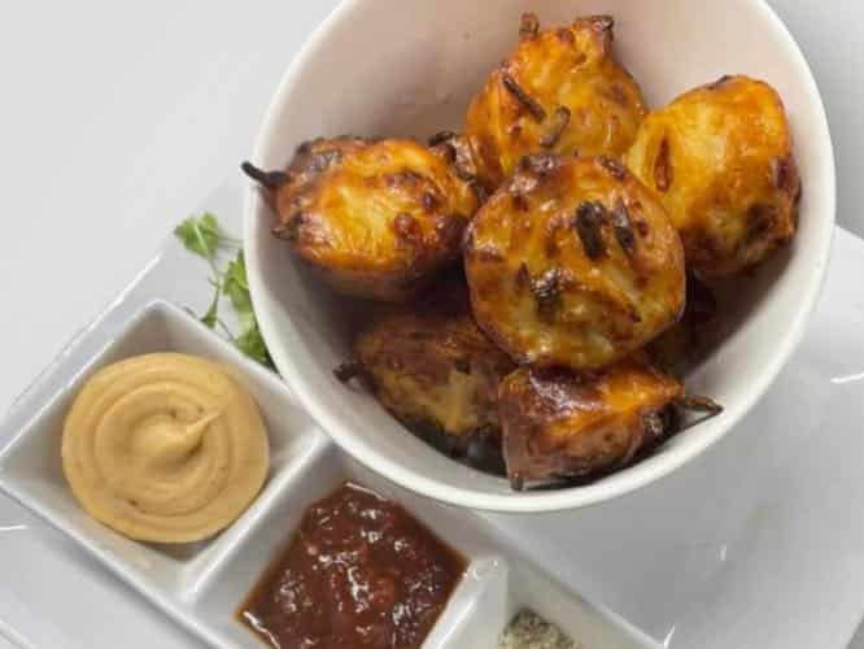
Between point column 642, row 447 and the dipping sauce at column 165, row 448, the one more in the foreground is point column 642, row 447.
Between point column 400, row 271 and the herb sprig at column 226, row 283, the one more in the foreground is point column 400, row 271.
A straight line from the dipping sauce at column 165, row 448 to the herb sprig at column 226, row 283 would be 0.056 m long.
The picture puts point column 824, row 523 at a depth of 0.440 m.
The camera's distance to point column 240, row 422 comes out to 0.445 m.
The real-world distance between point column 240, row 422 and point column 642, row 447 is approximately 0.135 m.
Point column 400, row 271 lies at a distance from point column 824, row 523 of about 0.149 m.
